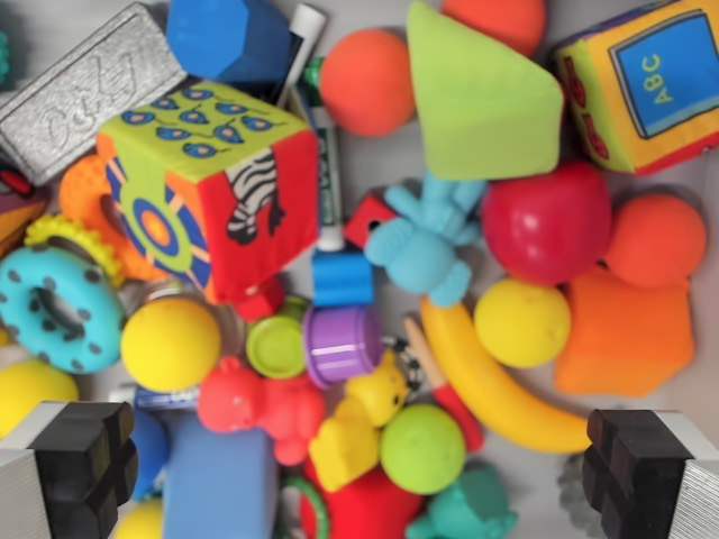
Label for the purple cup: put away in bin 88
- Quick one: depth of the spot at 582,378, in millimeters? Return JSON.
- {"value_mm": 394}
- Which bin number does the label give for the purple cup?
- Bin 88
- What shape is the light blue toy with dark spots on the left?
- A ring, like a doughnut
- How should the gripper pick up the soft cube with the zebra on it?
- Gently, by two opposite sides
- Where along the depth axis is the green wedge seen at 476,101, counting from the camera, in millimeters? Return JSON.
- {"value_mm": 281}
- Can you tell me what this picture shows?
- A robot gripper's dark fingers are above a jumble of colourful toys, including balls, blocks, soft figures and a toy banana, on a pale surface.
